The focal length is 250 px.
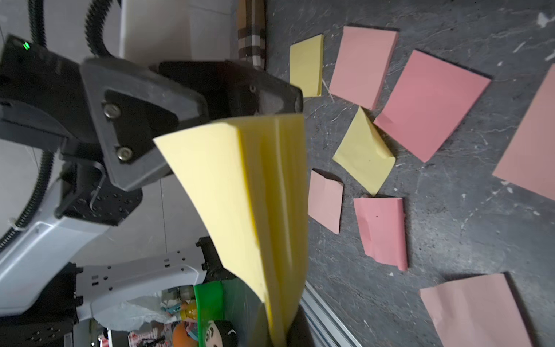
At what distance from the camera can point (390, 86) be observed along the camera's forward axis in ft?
0.877

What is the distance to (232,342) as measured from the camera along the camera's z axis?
2.617 ft

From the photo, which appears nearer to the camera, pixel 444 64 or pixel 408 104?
pixel 444 64

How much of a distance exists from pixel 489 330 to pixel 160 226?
31.27 inches

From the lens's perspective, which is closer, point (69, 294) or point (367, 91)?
point (367, 91)

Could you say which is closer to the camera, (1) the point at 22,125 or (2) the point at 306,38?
(1) the point at 22,125

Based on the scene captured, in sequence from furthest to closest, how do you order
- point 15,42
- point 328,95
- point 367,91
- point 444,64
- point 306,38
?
point 306,38
point 328,95
point 367,91
point 444,64
point 15,42

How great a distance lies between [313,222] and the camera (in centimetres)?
41.8

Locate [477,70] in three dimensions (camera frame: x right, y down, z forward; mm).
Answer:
(168, -80, 200)

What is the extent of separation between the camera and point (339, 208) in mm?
354

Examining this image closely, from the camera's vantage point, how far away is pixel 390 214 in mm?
279

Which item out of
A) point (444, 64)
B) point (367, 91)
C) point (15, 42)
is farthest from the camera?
point (367, 91)

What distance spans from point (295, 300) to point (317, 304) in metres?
0.400

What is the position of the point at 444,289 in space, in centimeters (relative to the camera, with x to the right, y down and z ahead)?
(16.7, 10.7, 23.7)

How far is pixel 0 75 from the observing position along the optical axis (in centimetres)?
15.7

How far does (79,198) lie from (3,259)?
0.110 m

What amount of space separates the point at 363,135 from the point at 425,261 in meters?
0.149

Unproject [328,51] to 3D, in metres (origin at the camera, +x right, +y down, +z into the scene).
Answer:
(0.072, -0.159, 0.341)

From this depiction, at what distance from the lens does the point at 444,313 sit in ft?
0.783

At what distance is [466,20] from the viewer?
7.95 inches

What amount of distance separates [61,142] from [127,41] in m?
0.095

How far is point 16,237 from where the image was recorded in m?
0.245

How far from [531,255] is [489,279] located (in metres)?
0.038
